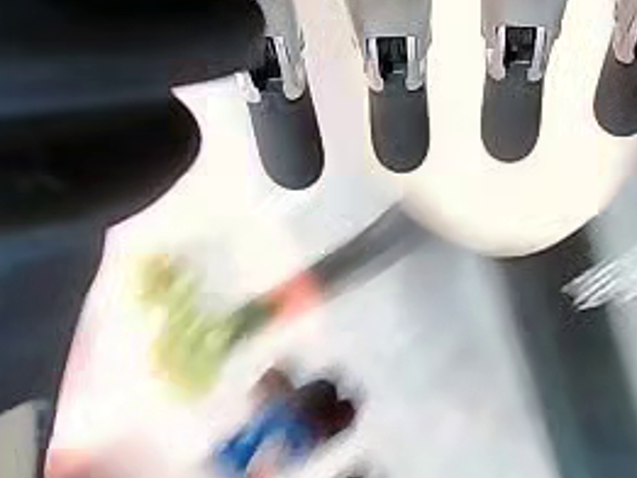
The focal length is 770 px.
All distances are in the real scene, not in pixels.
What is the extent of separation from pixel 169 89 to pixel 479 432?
549 millimetres

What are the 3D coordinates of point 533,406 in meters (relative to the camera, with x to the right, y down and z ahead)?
(0.147, 0.115, 0.513)

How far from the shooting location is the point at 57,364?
0.241ft

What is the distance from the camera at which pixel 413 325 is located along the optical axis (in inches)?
23.06

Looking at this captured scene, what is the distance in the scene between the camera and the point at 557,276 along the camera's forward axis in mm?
448

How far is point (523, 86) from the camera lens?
153 mm

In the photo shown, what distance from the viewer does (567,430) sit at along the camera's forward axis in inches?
19.42

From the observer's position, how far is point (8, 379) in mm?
68

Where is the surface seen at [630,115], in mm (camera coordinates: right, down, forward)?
(67, -27, 164)

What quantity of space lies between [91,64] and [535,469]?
0.549 metres

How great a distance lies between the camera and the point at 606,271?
16.54 inches

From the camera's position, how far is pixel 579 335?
1.491 feet

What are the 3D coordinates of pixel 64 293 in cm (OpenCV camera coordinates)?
(-2.0, 0.5, 6.6)

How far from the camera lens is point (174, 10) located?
2.31 inches
